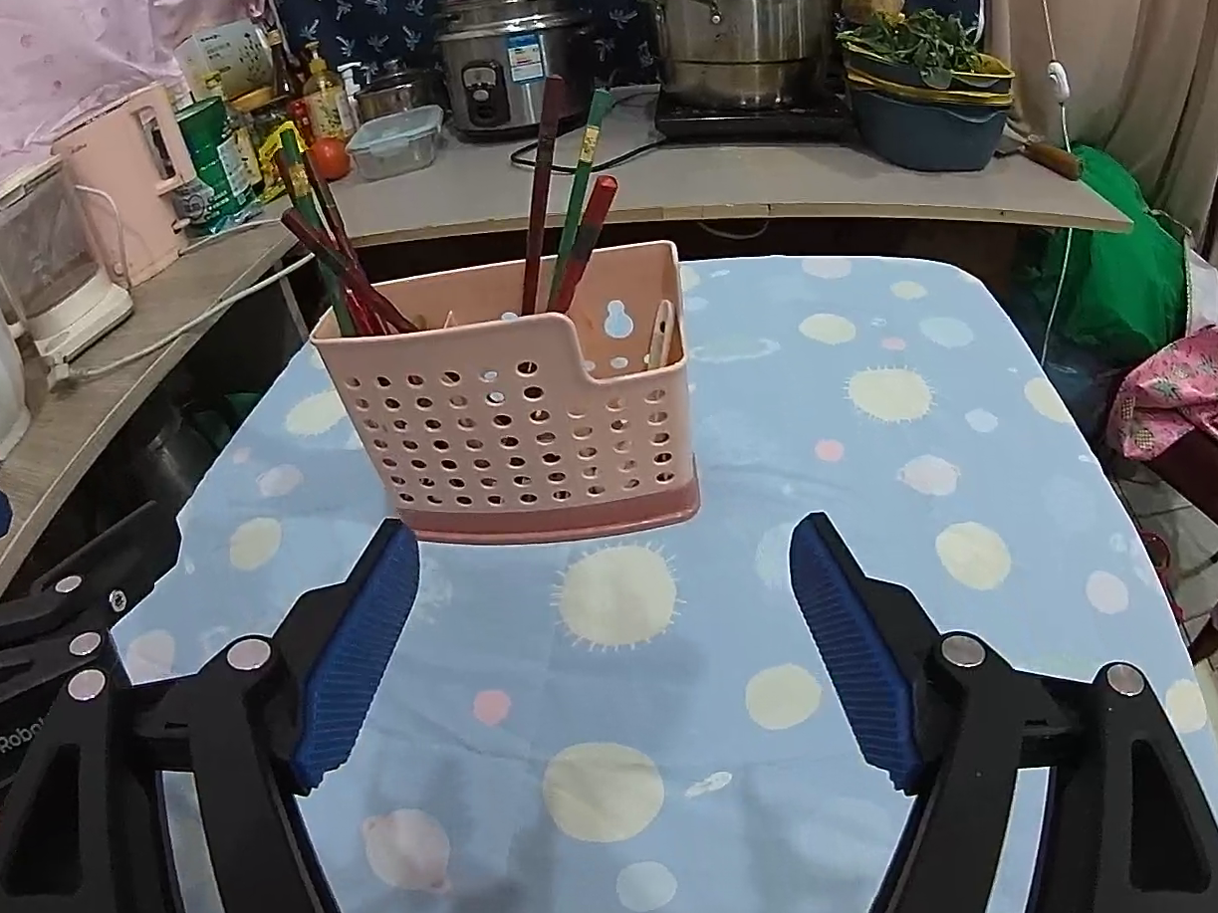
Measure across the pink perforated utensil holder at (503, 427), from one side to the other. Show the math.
True span ≈ 15.9 cm
Edge pixels: (490, 265), (528, 541)
Span in the image = sqrt((528 - 490)^2 + (541 - 265)^2) = 279 px
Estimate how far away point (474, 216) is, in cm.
69.1
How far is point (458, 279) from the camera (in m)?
0.326
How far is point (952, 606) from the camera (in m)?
0.267
